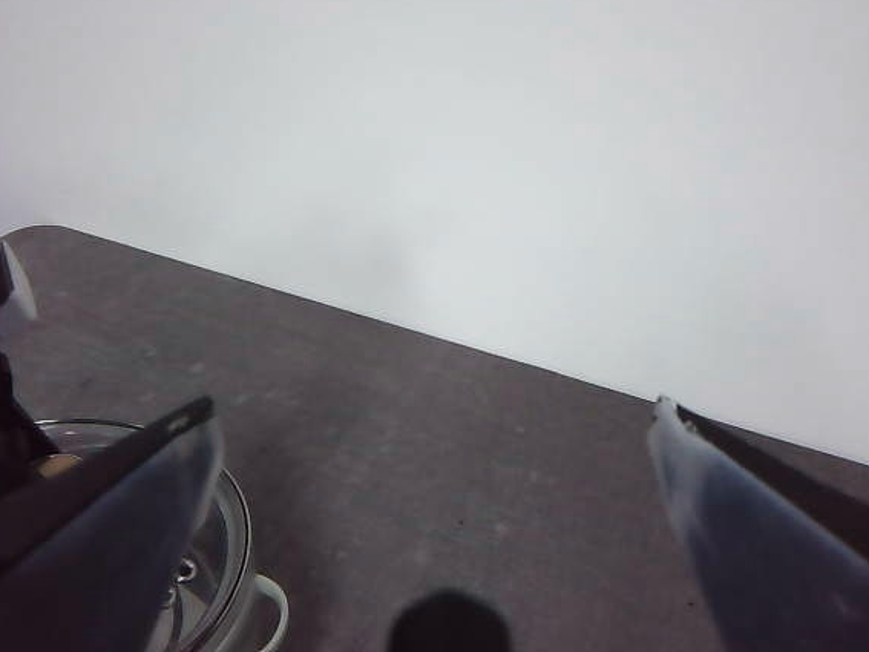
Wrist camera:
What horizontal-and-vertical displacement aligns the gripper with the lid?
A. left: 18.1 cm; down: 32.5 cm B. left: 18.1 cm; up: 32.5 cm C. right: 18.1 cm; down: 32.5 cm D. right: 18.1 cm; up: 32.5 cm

A

